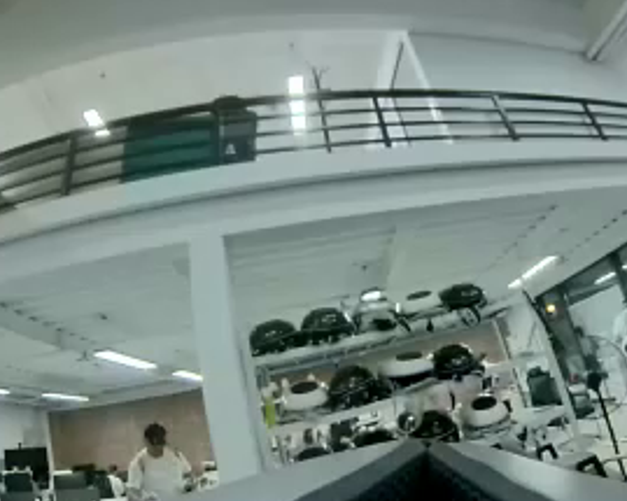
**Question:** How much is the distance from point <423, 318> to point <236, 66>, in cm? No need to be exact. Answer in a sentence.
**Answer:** Going straight from point <423, 318> to point <236, 66> covers 372 cm.

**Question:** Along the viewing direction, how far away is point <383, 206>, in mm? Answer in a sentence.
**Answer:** From where the picture was taken, point <383, 206> is about 2415 mm away.

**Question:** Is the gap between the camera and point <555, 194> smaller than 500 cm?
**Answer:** yes

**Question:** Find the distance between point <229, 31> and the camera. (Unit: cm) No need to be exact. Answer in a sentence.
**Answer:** Measured from the camera, point <229, 31> is 361 cm away.

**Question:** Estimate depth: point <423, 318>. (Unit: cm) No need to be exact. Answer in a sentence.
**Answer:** The range from the camera to point <423, 318> is 214 cm.

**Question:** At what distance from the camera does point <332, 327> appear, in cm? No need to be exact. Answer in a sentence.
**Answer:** Looking through the camera, point <332, 327> is about 214 cm away.

